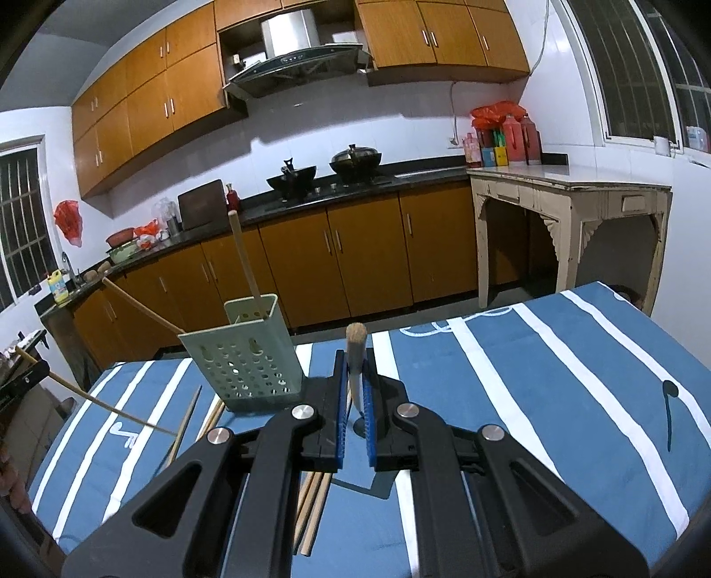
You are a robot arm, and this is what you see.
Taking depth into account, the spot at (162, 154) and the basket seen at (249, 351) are 2.24 meters apart.
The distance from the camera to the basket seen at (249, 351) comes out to 0.30 meters.
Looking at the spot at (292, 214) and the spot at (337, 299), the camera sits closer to the spot at (292, 214).
